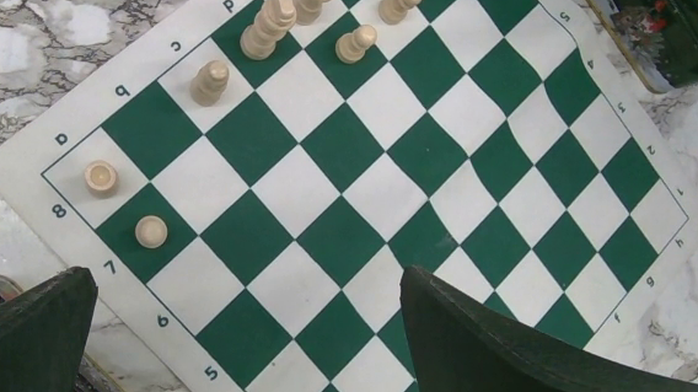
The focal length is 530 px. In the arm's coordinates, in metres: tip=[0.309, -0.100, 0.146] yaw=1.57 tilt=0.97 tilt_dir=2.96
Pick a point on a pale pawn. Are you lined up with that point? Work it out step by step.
Pale pawn: pixel (402, 1)
Spot straight below the gripper: (190, 267)
Offset right in the image ≈ 0.111 m
Offset up in the image ≈ 0.145 m
Image right, in the arm's axes = (cos(yaw), sin(yaw)) = (cos(1.57), sin(1.57)) = (0.001, 1.000)
Image up, in the arm's axes = (-sin(yaw), cos(yaw)) = (-1.000, 0.001)
Move = offset right × image right + offset up × image up = 0.111 × (0.001, 1.000) + 0.145 × (-1.000, 0.001) = (-0.145, 0.111) m
Target = tip + move = (0.309, -0.100) + (-0.145, 0.111) = (0.164, 0.011) m
Length of the move = √((-0.145)² + 0.111²) = 0.183 m
Lined up (within 0.02 m)? 0.183 ≥ 0.02, so no
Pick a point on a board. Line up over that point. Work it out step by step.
Board: pixel (463, 156)
Spot straight below the gripper: (190, 267)
Offset right in the image ≈ 0.162 m
Offset up in the image ≈ 0.065 m
Image right, in the arm's axes = (cos(yaw), sin(yaw)) = (cos(1.57), sin(1.57)) = (0.001, 1.000)
Image up, in the arm's axes = (-sin(yaw), cos(yaw)) = (-1.000, 0.001)
Move = offset right × image right + offset up × image up = 0.162 × (0.001, 1.000) + 0.065 × (-1.000, 0.001) = (-0.065, 0.162) m
Target = tip + move = (0.309, -0.100) + (-0.065, 0.162) = (0.244, 0.062) m
Length of the move = √((-0.065)² + 0.162²) = 0.175 m
Lined up to begin with (within 0.02 m)? 0.175 ≥ 0.02, so no
